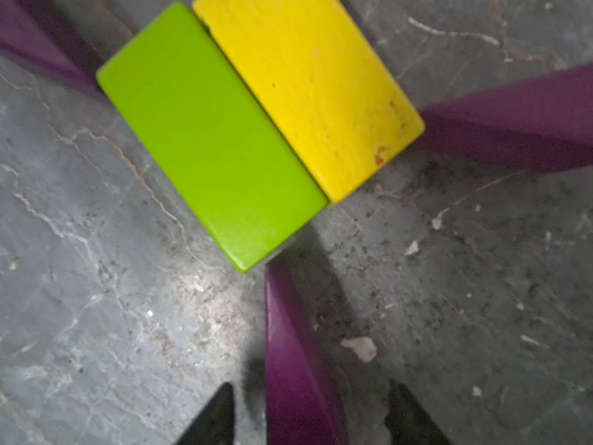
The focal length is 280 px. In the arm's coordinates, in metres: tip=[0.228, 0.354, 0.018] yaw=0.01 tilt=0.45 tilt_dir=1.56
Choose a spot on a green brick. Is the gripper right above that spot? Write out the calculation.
Green brick: at (177, 91)
Spot straight below the gripper: (319, 395)
Error right in the picture ≈ -0.036 m
Error up in the picture ≈ 0.083 m
Picture right, in the arm's axes = (cos(yaw), sin(yaw)) = (cos(0.01), sin(0.01)) = (1.000, 0.010)
Picture up, in the arm's axes = (-sin(yaw), cos(yaw)) = (-0.010, 1.000)
Move = error right × picture right + error up × picture up = -0.036 × (1.000, 0.010) + 0.083 × (-0.010, 1.000) = (-0.037, 0.083) m
New position = tip + move = (0.228, 0.354) + (-0.037, 0.083) = (0.191, 0.437) m
Distance to move = √((-0.037)² + 0.083²) = 0.091 m
Lined up (within 0.02 m)? 0.091 ≥ 0.02, so no
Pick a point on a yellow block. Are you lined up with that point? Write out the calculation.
Yellow block: at (296, 48)
Spot straight below the gripper: (319, 395)
Error right in the picture ≈ -0.006 m
Error up in the picture ≈ 0.094 m
Picture right, in the arm's axes = (cos(yaw), sin(yaw)) = (cos(0.01), sin(0.01)) = (1.000, 0.010)
Picture up, in the arm's axes = (-sin(yaw), cos(yaw)) = (-0.010, 1.000)
Move = error right × picture right + error up × picture up = -0.006 × (1.000, 0.010) + 0.094 × (-0.010, 1.000) = (-0.007, 0.094) m
New position = tip + move = (0.228, 0.354) + (-0.007, 0.094) = (0.221, 0.448) m
Distance to move = √((-0.007)² + 0.094²) = 0.094 m
Lined up (within 0.02 m)? 0.094 ≥ 0.02, so no
